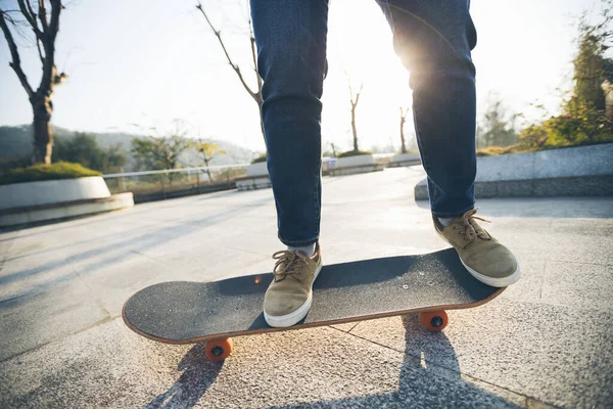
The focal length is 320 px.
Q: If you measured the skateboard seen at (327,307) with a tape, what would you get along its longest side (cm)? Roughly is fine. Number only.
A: 79
